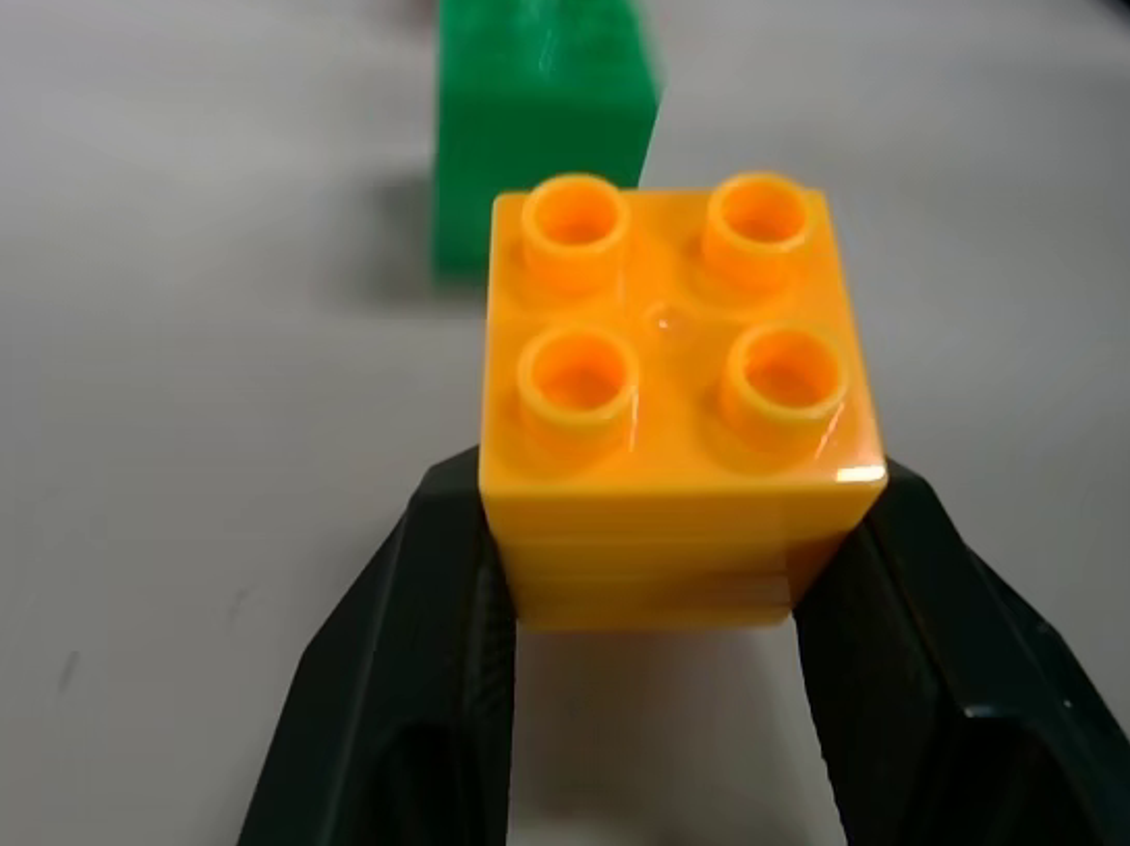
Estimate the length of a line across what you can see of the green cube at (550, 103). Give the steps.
Real size ~ 3.2 cm
Edge pixels: (437, 101), (657, 106)
Apparent size = sqrt((657 - 437)**2 + (106 - 101)**2) = 220 px
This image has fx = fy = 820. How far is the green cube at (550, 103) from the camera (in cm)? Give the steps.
Depth = focal length * real size / apparent size = 820 * 3.2 / 220 = 11.9 cm
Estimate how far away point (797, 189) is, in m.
0.079
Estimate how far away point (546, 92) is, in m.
0.116
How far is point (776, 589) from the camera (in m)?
0.083
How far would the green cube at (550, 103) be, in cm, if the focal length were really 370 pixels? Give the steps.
Depth = focal length * real size / apparent size = 370 * 3.2 / 220 = 5.4 cm
